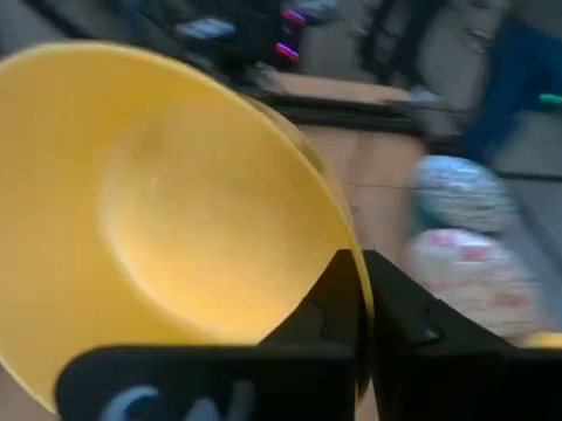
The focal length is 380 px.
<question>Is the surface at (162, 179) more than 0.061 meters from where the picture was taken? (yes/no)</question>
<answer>Yes.</answer>
